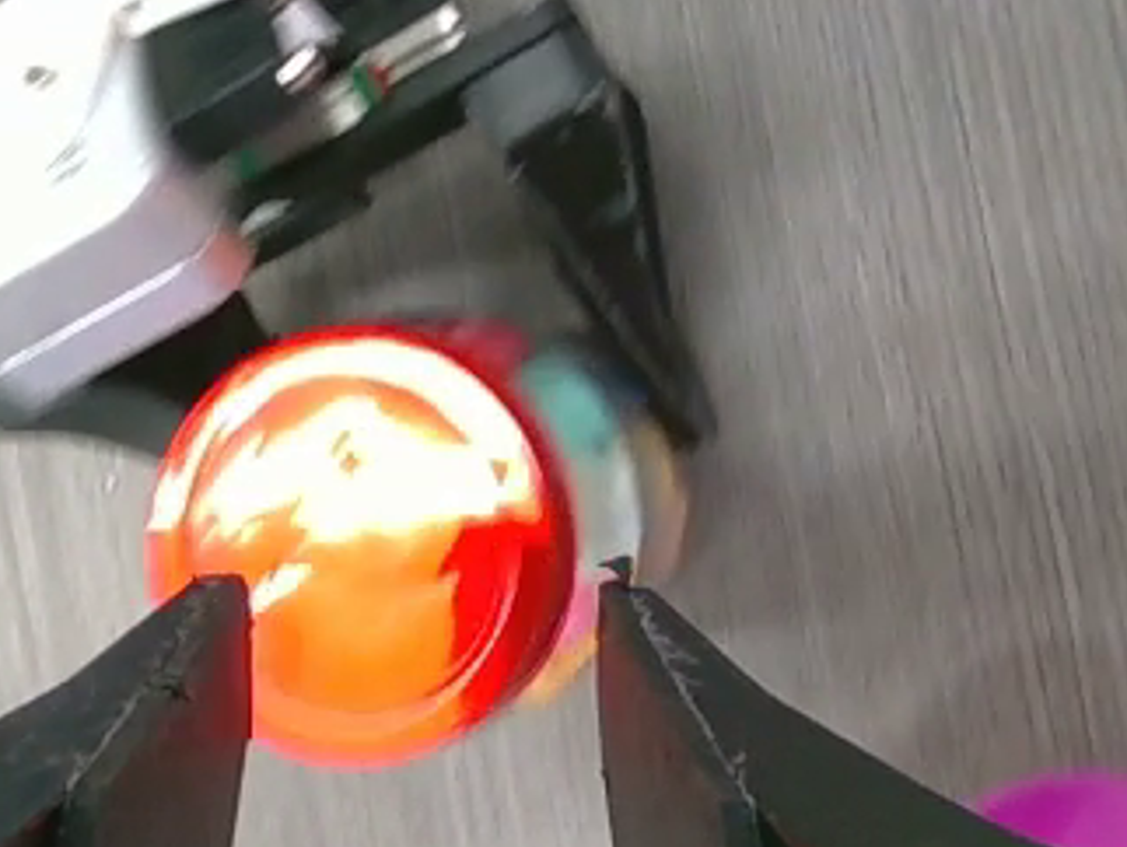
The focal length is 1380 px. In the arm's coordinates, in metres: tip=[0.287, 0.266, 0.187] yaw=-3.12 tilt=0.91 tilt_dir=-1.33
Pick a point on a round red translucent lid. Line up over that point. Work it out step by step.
Round red translucent lid: pixel (379, 491)
Going straight down, the gripper lands at: (502, 589)
Error right in the picture ≈ -0.018 m
Error up in the picture ≈ 0.013 m
Picture right, in the arm's axes = (cos(yaw), sin(yaw)) = (cos(-3.12), sin(-3.12)) = (-1.000, -0.022)
Picture up, in the arm's axes = (-sin(yaw), cos(yaw)) = (0.022, -1.000)
Move = error right × picture right + error up × picture up = -0.018 × (-1.000, -0.022) + 0.013 × (0.022, -1.000) = (0.018, -0.013) m
Goal = tip + move = (0.287, 0.266) + (0.018, -0.013) = (0.305, 0.253) m
Length of the move = √(0.018² + (-0.013)²) = 0.022 m
Lined up before the move (within 0.02 m)? 0.022 ≥ 0.02, so no
